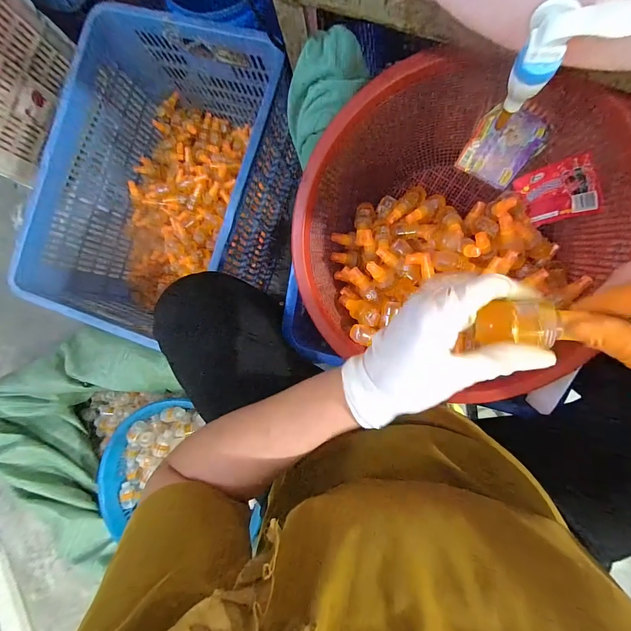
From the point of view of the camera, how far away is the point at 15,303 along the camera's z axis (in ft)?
3.363

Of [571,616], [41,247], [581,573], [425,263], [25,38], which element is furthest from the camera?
[25,38]

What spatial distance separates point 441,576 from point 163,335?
1.339ft

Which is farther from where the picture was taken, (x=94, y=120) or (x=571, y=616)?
(x=94, y=120)

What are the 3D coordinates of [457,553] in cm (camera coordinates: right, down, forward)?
(8.9, 14.9, 19.1)

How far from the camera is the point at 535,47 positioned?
181 mm

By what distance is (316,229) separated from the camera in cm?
48.1

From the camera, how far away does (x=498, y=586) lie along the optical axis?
6.95 inches

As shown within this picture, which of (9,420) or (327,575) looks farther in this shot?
(9,420)

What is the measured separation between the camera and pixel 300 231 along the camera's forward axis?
0.462 meters

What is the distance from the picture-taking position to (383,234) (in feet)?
1.677

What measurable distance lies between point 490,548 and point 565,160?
479mm

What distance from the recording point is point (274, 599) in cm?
17.7

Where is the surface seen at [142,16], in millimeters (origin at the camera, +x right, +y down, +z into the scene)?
(-365, -634, 687)

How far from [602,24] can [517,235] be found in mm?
309

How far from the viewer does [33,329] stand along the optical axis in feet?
3.490

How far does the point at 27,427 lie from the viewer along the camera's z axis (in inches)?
31.70

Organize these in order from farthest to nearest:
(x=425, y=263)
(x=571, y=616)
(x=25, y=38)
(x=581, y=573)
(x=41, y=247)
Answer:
(x=25, y=38)
(x=41, y=247)
(x=425, y=263)
(x=581, y=573)
(x=571, y=616)

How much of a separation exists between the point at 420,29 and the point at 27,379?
1.052 metres

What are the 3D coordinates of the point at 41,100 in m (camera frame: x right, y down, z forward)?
(-0.715, -0.564, 0.850)

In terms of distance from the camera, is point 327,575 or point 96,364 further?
point 96,364

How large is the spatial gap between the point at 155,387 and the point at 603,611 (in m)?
0.793

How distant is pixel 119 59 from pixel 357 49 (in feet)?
1.984
